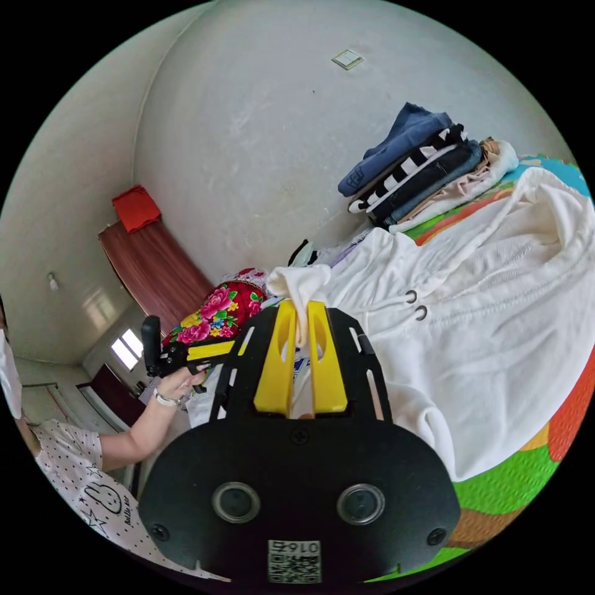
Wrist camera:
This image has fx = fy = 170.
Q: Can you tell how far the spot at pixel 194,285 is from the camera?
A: 1647 millimetres
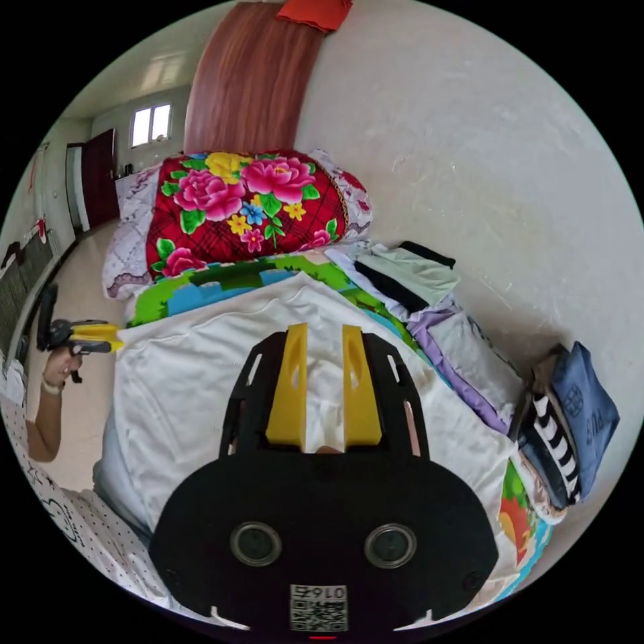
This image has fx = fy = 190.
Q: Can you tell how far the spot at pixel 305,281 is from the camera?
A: 518 millimetres
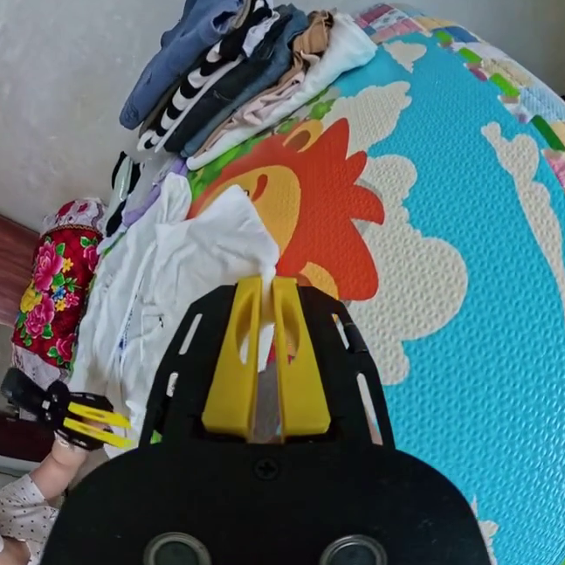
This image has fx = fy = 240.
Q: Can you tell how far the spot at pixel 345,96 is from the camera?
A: 301 millimetres
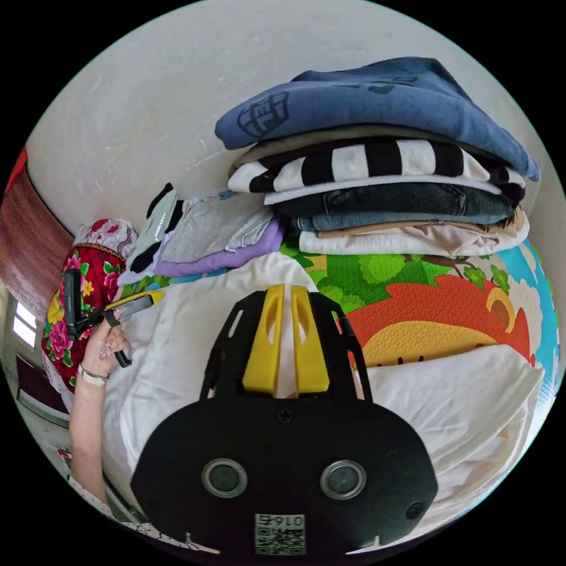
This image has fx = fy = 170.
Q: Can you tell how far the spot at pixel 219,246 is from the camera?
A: 294 millimetres
